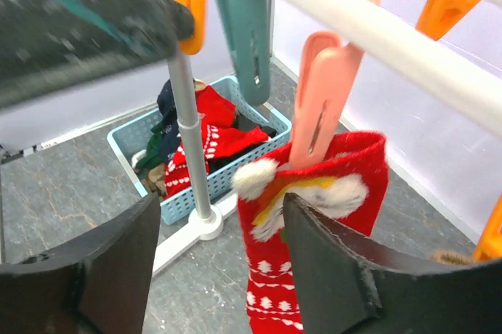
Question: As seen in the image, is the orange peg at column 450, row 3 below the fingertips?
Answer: No.

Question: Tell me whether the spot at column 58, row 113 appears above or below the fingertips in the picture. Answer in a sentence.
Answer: The spot at column 58, row 113 appears above the fingertips in the picture.

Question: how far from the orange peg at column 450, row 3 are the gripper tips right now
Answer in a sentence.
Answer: The gap between the jaw tips and the orange peg at column 450, row 3 is about 16.0 cm.

